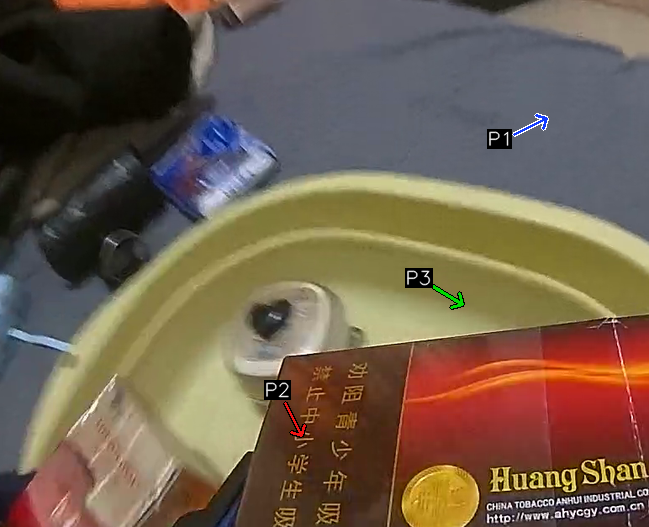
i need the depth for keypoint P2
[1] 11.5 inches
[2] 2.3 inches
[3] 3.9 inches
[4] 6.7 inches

3

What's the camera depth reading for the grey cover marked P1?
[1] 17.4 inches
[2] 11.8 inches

2

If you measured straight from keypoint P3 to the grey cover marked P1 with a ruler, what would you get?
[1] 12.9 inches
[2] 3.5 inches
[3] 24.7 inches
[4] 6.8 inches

4

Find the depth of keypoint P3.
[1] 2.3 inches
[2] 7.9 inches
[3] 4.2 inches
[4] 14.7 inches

2

